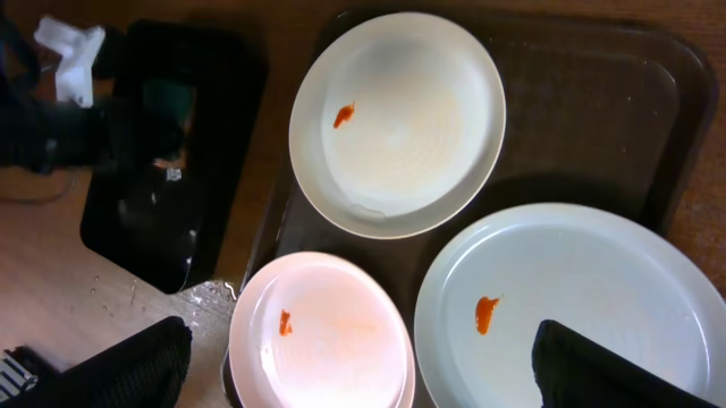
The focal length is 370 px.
### Is the direct distance between the wet tray at pixel (610,88) and the gripper's fingertips over 50 cm?
No

### To move the wet tray at pixel (610,88) onto the spot where the plate at pixel (397,120) is, which way and how far in camera left/right, up/down and forward/back? Give it in cm. Roughly is fine.
Left by 15 cm, down by 1 cm and forward by 6 cm

